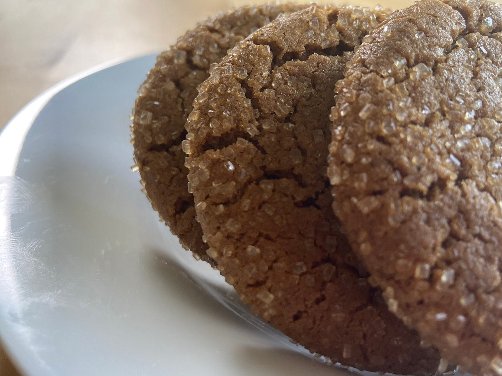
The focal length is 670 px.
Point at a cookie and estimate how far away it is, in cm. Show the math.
Pixel: (290, 191)
Edge pixels: (254, 34), (334, 361)
Size in pixels = sqrt((334 - 254)**2 + (361 - 34)**2) = 337 px
True size ~ 6.7 cm
Distance from the camera = focal length * true size / size in pixels = 670 * 6.7 / 337 = 13.3 cm
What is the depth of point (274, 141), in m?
0.136
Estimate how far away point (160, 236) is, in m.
0.158
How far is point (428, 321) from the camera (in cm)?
11.6
